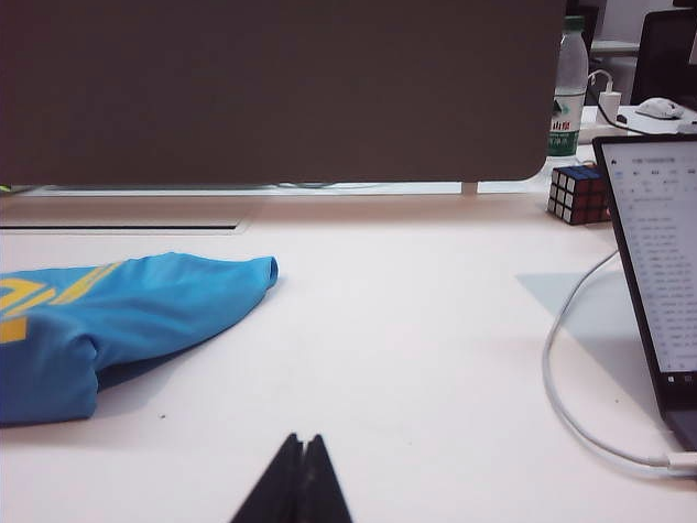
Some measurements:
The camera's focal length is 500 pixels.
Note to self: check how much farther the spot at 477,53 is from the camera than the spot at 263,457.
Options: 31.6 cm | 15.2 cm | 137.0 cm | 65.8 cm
31.6 cm
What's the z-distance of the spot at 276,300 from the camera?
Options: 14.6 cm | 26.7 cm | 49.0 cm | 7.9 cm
49.0 cm
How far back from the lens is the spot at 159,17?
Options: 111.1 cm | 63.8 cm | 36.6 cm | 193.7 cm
63.8 cm
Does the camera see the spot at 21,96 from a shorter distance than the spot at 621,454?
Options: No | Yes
No
